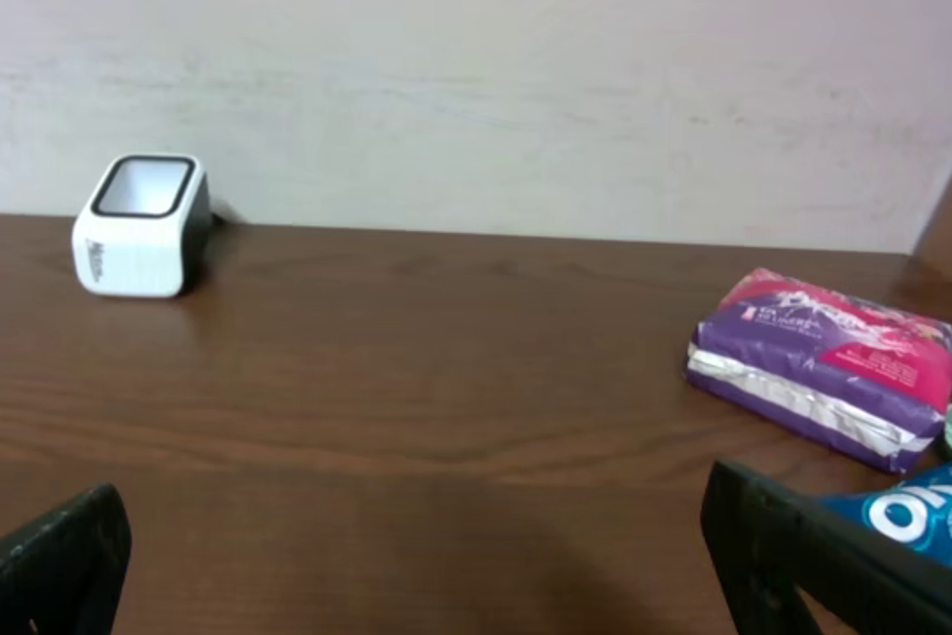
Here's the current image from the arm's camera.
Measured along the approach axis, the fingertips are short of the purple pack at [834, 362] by 22.5 centimeters.
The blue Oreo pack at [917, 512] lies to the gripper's right.
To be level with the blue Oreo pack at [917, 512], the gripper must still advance 13.5 centimeters.
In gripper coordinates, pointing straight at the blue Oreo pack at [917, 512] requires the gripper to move down.
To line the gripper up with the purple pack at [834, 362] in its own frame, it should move 25.7 centimeters right and 9.4 centimeters down.
